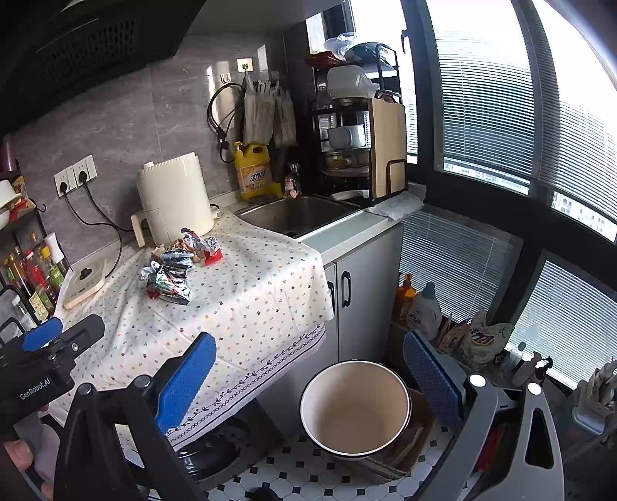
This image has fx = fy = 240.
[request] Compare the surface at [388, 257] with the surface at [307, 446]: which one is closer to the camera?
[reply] The surface at [388, 257].
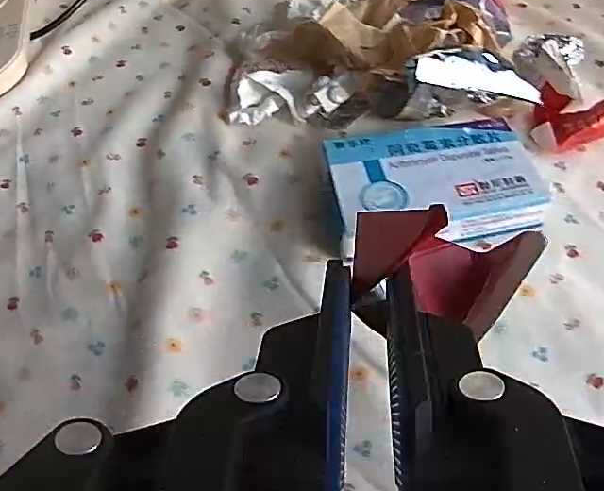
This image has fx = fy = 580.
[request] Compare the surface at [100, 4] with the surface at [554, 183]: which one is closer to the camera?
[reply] The surface at [554, 183].
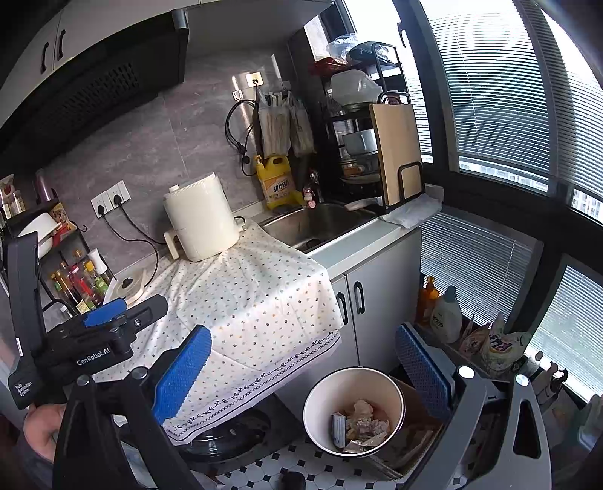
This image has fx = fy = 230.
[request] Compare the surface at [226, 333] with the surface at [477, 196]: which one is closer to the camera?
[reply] The surface at [226, 333].
